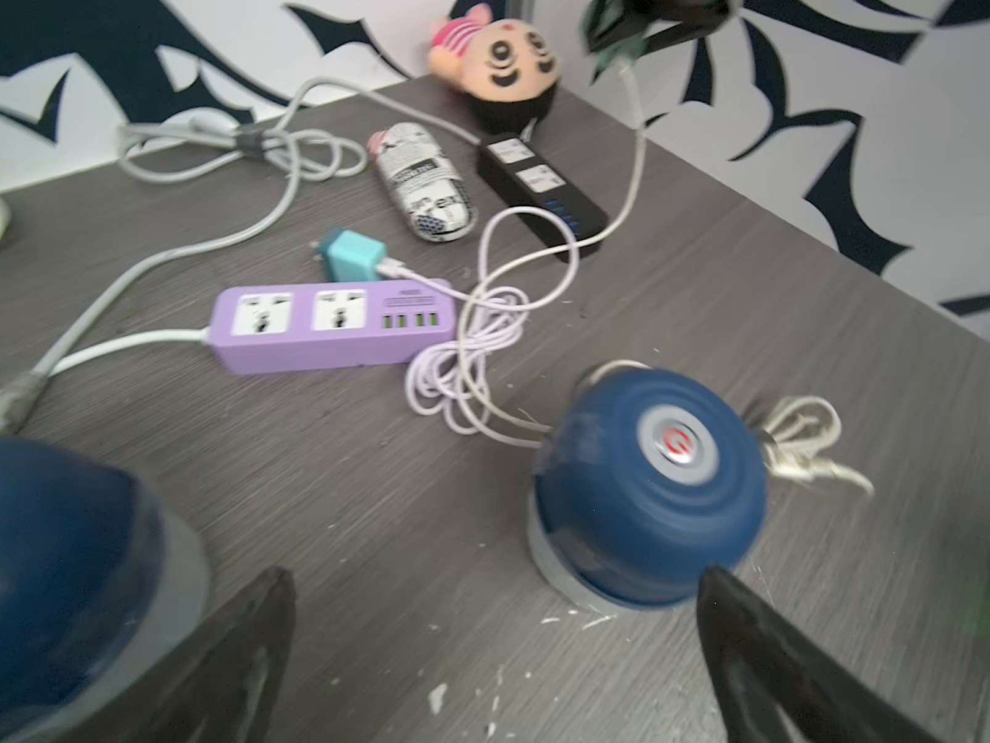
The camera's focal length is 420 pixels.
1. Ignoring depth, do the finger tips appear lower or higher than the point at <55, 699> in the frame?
higher
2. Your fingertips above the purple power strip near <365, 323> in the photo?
no
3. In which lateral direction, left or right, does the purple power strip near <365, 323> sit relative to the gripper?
left
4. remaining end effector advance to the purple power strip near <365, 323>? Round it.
around 8 inches
